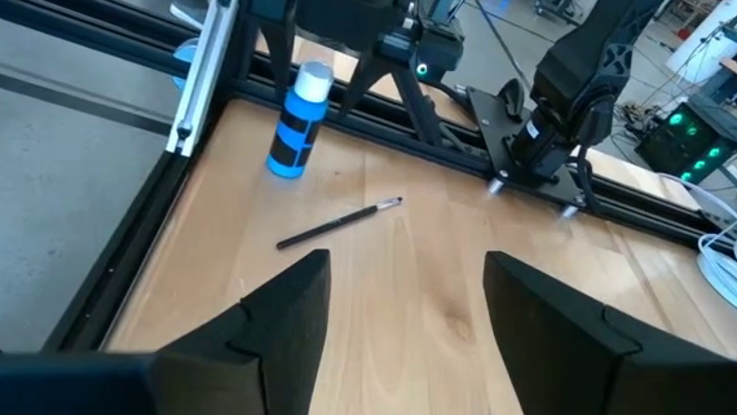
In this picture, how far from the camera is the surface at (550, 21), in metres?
4.859
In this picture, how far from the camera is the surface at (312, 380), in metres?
0.090
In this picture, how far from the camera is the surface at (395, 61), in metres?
0.303
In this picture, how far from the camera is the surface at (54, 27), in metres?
0.378
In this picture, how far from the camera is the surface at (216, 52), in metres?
0.346
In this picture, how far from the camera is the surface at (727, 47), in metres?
3.293
